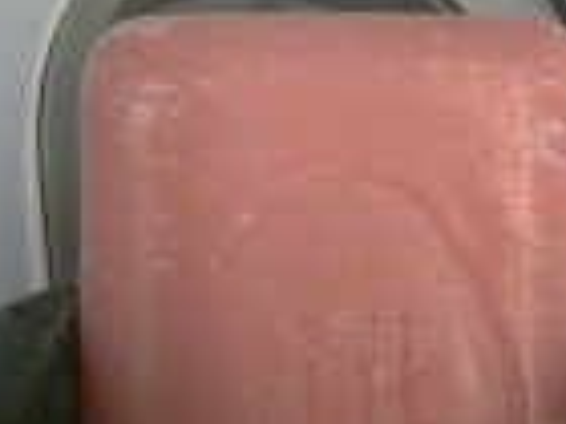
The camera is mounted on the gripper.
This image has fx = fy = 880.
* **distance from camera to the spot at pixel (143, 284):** 7.8 centimetres.
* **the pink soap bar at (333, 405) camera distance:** 7.6 centimetres.
